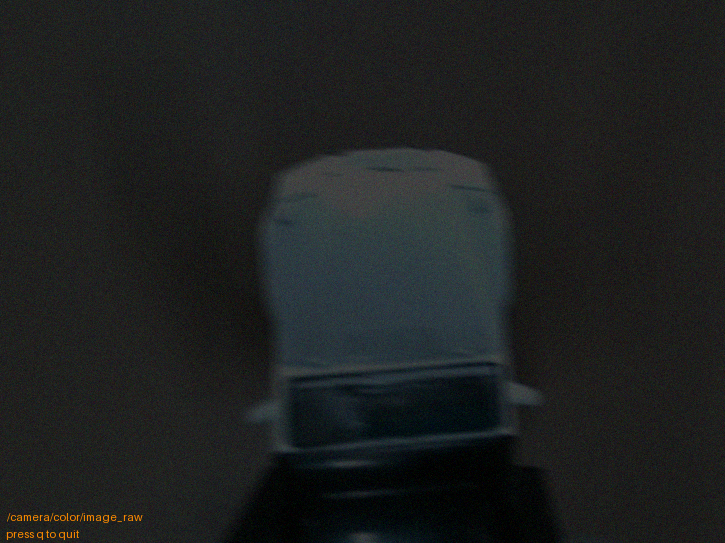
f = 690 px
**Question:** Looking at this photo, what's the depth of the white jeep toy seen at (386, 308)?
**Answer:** I'd say 13.2 cm.

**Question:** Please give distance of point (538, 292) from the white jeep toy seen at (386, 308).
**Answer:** Roughly 5.0 cm in a straight line.

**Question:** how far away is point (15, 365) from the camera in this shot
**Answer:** The depth is 16.6 cm.

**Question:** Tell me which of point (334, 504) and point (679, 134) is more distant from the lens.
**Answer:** That would be point (679, 134).

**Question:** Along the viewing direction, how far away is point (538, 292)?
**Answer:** I'd say 16.5 cm.

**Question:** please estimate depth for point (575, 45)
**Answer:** Somewhere near 15.3 cm.

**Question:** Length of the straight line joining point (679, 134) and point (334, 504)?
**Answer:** It's about 11.4 cm.

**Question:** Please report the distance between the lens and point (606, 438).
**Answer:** 17.2 cm.

